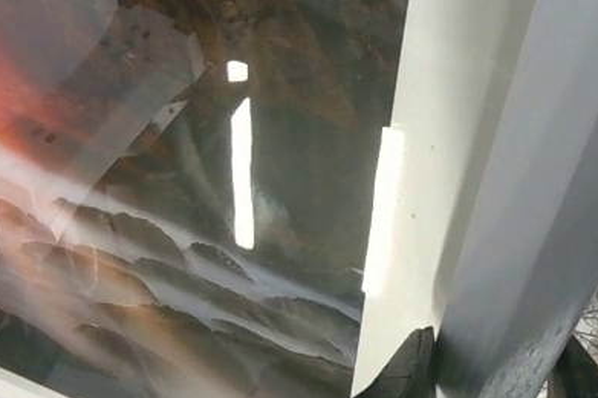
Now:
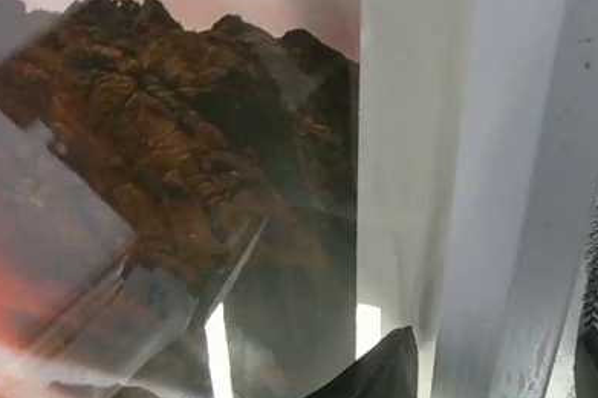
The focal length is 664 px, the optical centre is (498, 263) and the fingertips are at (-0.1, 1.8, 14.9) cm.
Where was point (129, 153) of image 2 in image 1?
out of view
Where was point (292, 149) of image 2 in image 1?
out of view
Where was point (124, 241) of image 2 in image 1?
[133, 55]
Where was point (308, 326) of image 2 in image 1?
[327, 187]
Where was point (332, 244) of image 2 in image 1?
[364, 100]
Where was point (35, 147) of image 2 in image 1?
out of view
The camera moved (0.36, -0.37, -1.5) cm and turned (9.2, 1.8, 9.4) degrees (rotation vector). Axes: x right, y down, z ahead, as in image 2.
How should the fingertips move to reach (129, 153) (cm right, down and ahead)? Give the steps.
Same point in image 1: out of view, so can't triangulate
Estimated depth ~ 13.9 cm
Right of the camera = (x - centre x) * depth / focal length = (129 - 498) * 13.9 / 664 = -7.7 cm
Down from the camera = (y - centre y) * depth / focal length = (153 - 263) * 13.9 / 664 = -2.3 cm
Offset = (right, down, depth) - fingertips = (-7.7, -2.3, 13.9) - (-0.1, 1.8, 14.9) = (-7.6, -4.1, -1.0) cm
Between the fingers? no
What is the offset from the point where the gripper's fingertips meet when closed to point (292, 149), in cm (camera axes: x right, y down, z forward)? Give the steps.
Same point in image 1: out of view, so can't triangulate
Estimated depth ~ 13.1 cm
Right of the camera = (x - centre x) * depth / focal length = (292 - 498) * 13.1 / 664 = -4.1 cm
Down from the camera = (y - centre y) * depth / focal length = (149 - 263) * 13.1 / 664 = -2.2 cm
Offset = (right, down, depth) - fingertips = (-4.1, -2.2, 13.1) - (-0.1, 1.8, 14.9) = (-4.0, -4.0, -1.8) cm
Between the fingers? no
